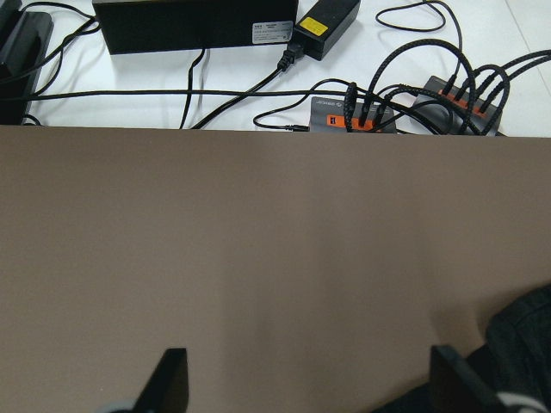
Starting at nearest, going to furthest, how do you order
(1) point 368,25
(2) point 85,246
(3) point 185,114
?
(2) point 85,246, (3) point 185,114, (1) point 368,25

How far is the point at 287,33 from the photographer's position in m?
0.493

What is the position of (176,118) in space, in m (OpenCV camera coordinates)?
(-0.109, -0.099, 0.441)

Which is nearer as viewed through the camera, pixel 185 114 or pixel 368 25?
pixel 185 114

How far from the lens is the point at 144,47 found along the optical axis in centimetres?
47.7

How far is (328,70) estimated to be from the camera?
19.26 inches

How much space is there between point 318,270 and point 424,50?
37.1 centimetres

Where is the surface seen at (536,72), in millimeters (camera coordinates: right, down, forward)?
(336, -175, 514)

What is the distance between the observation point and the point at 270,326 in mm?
275

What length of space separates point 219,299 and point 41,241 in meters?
0.140

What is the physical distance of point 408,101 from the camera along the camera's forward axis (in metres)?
0.458

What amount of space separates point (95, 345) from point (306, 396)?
14.0cm

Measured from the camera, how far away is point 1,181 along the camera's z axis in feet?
1.042

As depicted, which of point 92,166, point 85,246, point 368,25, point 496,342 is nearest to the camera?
point 496,342

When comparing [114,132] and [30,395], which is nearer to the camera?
[30,395]

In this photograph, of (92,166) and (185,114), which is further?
(185,114)

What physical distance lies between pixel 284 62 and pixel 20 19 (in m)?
0.301

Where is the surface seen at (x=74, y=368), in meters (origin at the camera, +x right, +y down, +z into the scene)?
(-0.127, 0.101, 0.252)

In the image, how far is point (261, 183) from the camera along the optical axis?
33.5 cm

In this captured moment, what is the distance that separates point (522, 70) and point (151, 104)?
398 millimetres

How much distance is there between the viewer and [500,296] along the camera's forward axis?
0.302 meters

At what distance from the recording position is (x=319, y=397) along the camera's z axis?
253 millimetres

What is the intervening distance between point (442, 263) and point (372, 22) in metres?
0.373
